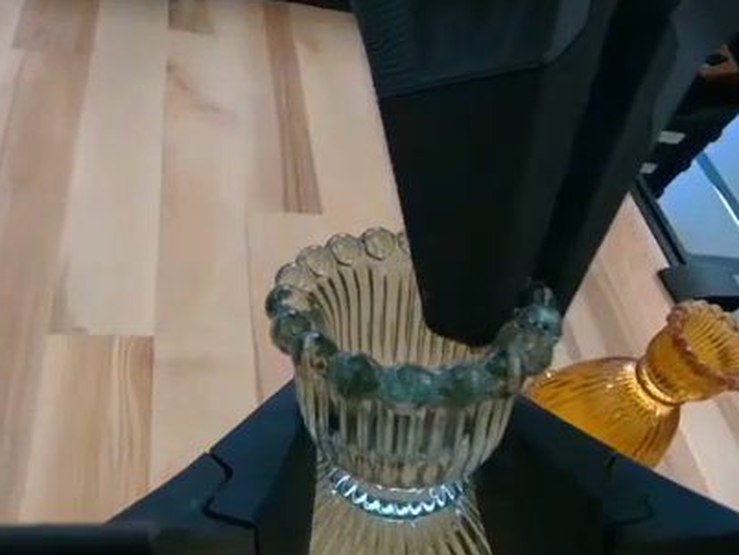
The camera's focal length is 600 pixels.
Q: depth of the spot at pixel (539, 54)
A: It's 64 millimeters away.
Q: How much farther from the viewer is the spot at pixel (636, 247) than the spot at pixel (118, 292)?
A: Roughly 133 millimeters farther from the camera.
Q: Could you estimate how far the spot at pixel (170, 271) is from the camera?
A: 293 millimeters, roughly.
